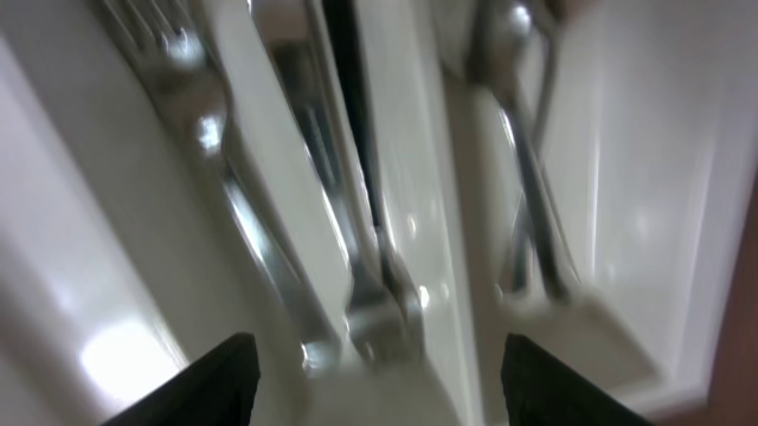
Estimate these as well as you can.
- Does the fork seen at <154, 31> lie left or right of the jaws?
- Pretty sure it's left.
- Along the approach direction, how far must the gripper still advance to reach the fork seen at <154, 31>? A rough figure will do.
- 3 inches or so.
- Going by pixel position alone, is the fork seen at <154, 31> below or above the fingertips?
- The fork seen at <154, 31> appears above the fingertips in the photo.
